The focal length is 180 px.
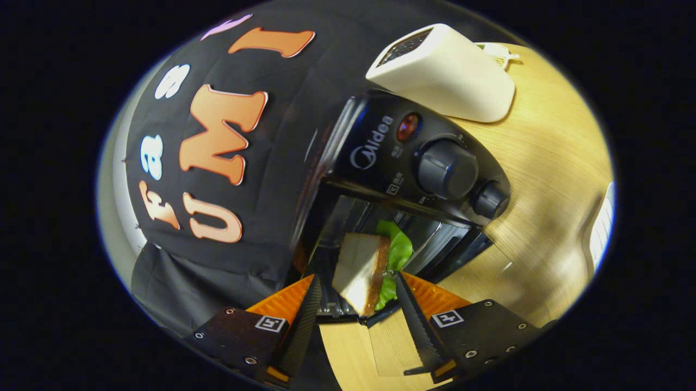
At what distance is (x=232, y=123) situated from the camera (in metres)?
0.392

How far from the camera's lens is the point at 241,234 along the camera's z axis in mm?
648

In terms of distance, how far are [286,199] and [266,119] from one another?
0.318 metres

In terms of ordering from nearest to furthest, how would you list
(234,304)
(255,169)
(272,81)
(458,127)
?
(458,127), (272,81), (255,169), (234,304)

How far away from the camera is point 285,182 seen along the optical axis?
0.554 metres

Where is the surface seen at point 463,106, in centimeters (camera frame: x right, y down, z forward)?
(15.8, -15.7, 18.1)

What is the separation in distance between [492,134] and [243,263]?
1.077m

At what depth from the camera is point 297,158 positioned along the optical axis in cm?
51.1

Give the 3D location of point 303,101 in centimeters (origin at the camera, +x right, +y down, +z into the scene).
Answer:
(-14.0, -32.6, 40.9)

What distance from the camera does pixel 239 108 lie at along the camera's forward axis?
37.1cm

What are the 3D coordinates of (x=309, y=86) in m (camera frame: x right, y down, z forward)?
(-0.122, -0.371, 0.383)

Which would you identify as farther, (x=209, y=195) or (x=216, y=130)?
(x=209, y=195)

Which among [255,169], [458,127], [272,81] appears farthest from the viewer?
[255,169]

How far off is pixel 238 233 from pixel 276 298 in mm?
701

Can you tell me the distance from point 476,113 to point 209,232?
980 millimetres

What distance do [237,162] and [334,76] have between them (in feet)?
1.380

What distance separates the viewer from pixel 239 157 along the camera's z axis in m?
0.465

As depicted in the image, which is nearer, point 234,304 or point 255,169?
point 255,169

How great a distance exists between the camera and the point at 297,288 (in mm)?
116

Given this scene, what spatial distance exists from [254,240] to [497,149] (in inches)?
33.56

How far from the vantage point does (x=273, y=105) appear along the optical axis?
39.6 cm

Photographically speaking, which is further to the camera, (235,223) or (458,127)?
(235,223)

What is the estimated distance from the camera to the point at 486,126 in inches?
6.93
